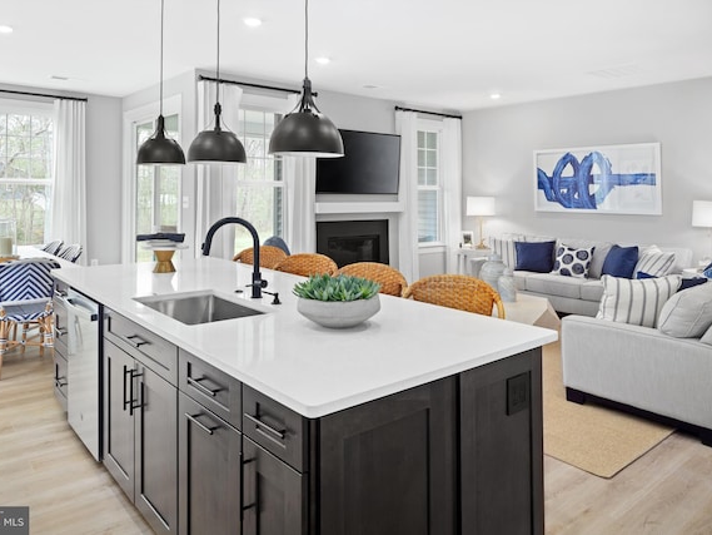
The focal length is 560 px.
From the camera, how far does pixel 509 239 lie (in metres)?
7.29

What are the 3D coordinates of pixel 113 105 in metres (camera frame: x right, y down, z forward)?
(-3.01, -2.00, 6.86)

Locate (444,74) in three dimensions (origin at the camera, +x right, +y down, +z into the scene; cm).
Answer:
(92, -201, 585)

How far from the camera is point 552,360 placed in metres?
4.72

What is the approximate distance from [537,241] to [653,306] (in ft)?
12.1

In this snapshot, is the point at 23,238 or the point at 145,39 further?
the point at 23,238

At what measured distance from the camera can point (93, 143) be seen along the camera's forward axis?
672cm

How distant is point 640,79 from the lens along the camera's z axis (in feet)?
19.8

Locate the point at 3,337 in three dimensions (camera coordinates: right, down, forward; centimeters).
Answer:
(-265, 53, 415)

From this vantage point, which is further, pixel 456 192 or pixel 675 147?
pixel 456 192

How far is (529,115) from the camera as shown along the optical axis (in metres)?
7.41

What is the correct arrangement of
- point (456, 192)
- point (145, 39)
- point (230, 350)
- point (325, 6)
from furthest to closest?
point (456, 192) → point (145, 39) → point (325, 6) → point (230, 350)

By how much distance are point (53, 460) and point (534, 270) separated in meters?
5.41

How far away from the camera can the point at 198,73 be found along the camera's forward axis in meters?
5.48

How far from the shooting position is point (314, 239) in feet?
21.0

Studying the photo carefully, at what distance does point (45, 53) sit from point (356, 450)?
504 cm

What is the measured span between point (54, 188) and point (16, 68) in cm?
143

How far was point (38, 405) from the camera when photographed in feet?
11.8

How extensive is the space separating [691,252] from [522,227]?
2.12 metres

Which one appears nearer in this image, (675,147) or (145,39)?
(145,39)

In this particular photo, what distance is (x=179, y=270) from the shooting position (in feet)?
11.4

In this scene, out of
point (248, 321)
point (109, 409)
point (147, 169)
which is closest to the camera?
point (248, 321)

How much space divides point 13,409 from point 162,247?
150cm
